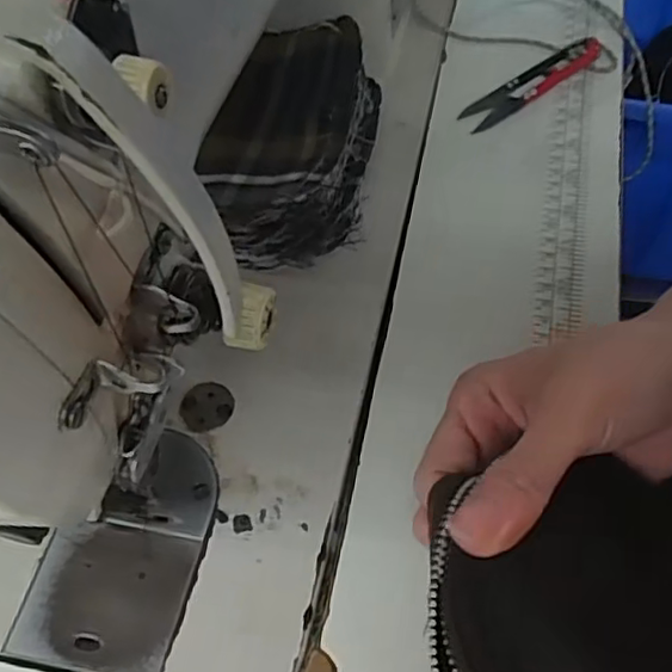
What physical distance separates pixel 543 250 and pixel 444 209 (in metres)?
0.08

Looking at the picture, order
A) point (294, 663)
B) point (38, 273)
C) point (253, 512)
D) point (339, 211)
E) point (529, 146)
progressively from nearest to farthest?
point (38, 273), point (294, 663), point (253, 512), point (339, 211), point (529, 146)

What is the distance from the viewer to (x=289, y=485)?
320 mm

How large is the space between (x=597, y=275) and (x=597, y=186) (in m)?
0.06

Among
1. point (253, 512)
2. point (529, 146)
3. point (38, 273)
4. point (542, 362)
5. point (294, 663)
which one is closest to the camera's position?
point (38, 273)

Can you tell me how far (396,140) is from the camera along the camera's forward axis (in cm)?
42.0

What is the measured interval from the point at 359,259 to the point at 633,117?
0.812ft

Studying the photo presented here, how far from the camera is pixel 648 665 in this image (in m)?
0.32

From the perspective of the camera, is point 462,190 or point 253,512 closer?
point 253,512

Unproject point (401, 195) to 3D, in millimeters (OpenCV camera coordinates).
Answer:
(37, -80, 399)

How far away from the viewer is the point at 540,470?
8.39 inches

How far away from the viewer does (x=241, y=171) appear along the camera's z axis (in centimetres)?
33.7

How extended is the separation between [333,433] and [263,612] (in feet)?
0.26

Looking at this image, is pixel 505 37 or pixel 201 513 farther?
pixel 505 37

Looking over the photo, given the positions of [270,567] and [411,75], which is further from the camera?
[411,75]

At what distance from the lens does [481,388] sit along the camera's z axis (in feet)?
0.80

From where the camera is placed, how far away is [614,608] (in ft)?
1.08

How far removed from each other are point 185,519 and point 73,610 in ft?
0.17

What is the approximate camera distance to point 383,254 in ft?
1.23

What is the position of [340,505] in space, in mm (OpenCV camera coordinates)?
(3, 73, 317)

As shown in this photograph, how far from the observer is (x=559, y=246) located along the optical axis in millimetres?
369

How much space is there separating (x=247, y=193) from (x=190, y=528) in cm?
14.7

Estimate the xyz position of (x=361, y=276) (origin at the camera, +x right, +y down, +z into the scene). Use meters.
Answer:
(0.013, -0.031, 0.368)
